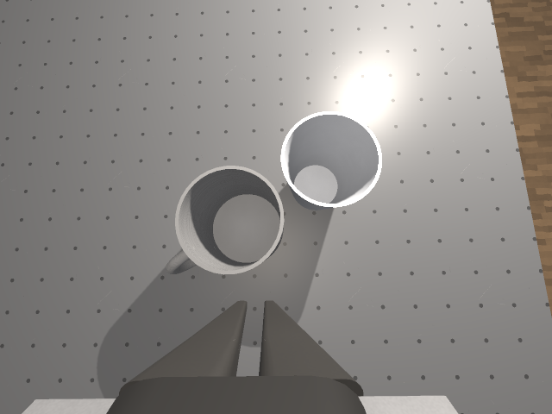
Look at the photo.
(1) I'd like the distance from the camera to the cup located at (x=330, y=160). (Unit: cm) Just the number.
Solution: 29.2
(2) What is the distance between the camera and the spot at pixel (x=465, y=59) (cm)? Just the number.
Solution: 33.7
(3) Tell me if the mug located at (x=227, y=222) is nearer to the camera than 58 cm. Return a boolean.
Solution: true
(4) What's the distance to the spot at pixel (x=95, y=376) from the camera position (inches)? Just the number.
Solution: 11.1
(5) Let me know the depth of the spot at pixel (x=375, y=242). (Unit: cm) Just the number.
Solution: 29.9
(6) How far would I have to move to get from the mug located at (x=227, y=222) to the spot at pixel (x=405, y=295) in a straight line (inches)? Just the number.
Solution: 9.2
